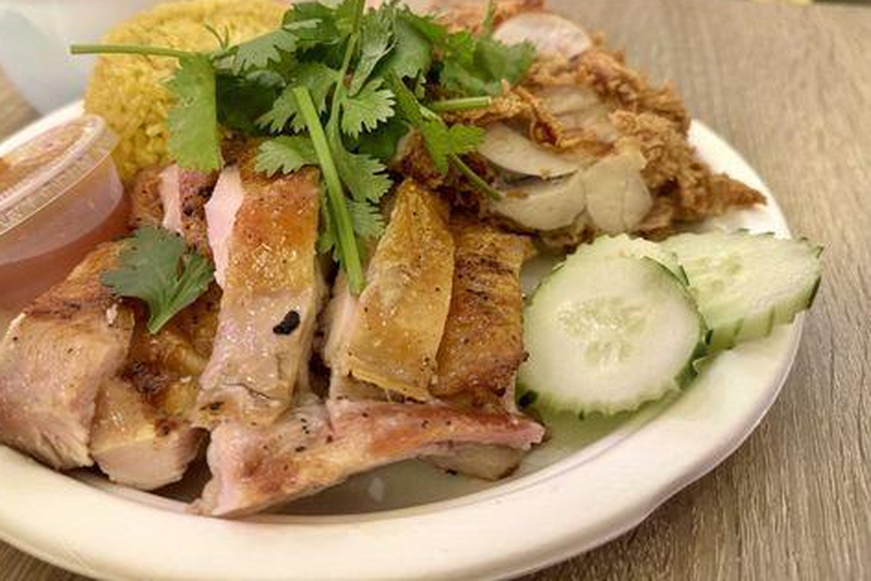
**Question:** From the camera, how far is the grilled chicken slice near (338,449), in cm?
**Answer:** 26.8cm.

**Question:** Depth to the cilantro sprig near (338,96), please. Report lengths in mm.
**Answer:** 314mm.

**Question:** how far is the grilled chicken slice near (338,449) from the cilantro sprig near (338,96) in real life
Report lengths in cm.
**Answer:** 9.6cm.

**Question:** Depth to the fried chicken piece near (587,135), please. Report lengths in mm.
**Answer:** 350mm.

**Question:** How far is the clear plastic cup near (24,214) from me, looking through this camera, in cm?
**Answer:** 32.5cm.

